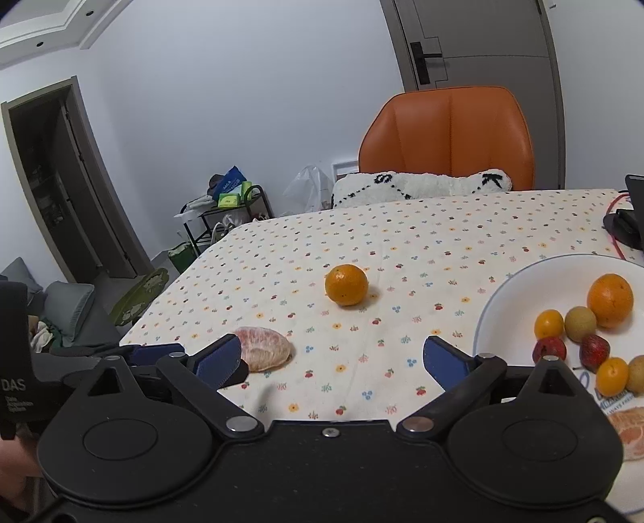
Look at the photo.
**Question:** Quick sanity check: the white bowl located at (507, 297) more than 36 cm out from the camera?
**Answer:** No

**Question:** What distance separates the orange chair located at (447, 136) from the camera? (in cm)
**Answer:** 68.2 cm

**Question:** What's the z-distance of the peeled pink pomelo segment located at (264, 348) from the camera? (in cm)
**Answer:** 24.3 cm

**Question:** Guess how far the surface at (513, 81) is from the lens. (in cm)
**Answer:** 112.3 cm

